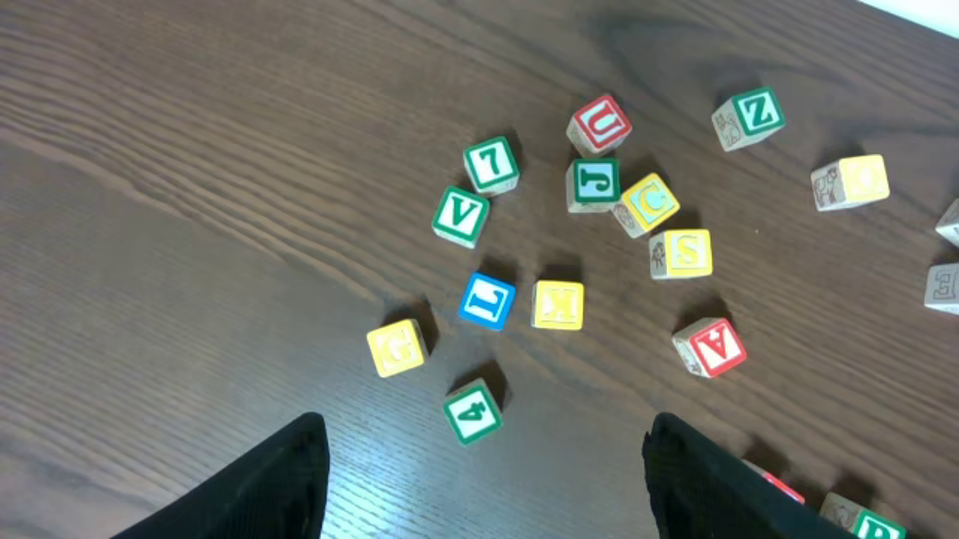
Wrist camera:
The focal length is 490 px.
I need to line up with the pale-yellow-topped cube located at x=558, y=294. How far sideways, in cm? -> Right by 4.9 centimetres.
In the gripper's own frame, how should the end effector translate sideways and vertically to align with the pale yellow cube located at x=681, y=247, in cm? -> Right by 12.9 centimetres, down by 5.4 centimetres.
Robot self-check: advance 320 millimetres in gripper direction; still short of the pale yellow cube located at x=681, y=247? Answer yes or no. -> No.
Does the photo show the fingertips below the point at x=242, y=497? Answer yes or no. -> No.
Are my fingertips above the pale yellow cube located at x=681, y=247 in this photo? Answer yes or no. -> No.
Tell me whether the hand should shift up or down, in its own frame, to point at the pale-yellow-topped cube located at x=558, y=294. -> Down.
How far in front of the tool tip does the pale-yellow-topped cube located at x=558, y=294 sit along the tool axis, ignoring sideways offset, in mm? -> 203 millimetres.
